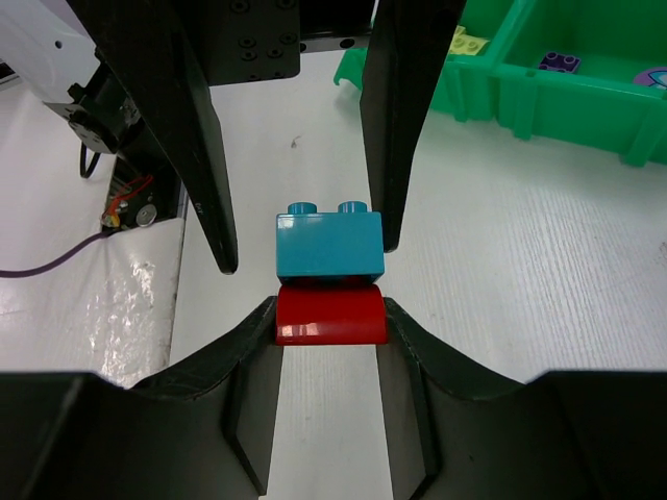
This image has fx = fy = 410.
1. Would light from a torch held at the red lego at pixel <329, 316> have to travel left or right across the picture to reach the purple lego at pixel <553, 61>?
right
2. If a robot told to pick up whichever of the purple lego at pixel <553, 61> or the red lego at pixel <329, 316> is on the left grabbed the wrong one, which did it grab?
the purple lego
